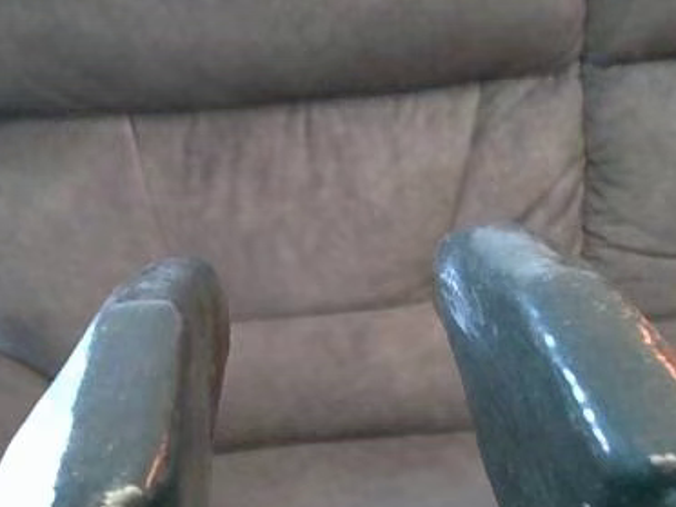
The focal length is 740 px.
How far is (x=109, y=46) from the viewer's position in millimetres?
600

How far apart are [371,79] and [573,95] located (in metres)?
0.183

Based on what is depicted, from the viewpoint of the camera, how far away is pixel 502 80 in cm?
67.2

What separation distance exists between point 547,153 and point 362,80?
17.6 centimetres

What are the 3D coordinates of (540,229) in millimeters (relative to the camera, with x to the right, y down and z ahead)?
(176, -20, 667)

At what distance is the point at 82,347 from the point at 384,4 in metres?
0.593

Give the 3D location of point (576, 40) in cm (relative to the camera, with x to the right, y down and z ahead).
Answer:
(20.6, -18.5, 67.3)

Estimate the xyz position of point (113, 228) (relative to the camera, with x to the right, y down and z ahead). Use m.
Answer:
(-0.193, -0.023, 0.609)

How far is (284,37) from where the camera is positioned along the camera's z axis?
61.3 centimetres

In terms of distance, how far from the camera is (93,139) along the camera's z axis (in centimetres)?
62.0

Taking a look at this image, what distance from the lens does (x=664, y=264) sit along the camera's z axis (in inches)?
26.49

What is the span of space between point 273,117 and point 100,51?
15.5 centimetres

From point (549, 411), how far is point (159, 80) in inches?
23.55

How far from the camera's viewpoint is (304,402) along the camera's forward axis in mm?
629

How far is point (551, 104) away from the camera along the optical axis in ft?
2.212

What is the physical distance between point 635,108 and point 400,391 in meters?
0.321

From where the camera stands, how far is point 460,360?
0.306 feet

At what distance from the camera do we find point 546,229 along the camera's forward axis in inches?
26.33
